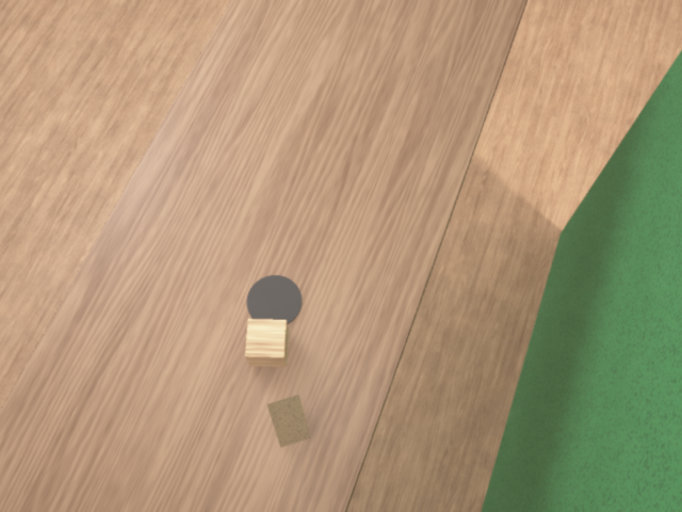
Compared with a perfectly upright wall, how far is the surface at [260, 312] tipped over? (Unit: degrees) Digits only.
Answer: 90
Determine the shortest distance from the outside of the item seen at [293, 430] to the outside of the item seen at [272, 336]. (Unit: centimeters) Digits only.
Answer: 6.1
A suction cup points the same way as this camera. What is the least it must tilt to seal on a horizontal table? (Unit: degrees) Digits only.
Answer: 23
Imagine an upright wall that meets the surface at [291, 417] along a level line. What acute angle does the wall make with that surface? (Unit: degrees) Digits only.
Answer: 34
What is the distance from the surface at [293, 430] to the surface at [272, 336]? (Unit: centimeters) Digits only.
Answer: 13.5
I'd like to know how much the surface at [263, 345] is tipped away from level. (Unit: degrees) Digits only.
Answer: 0
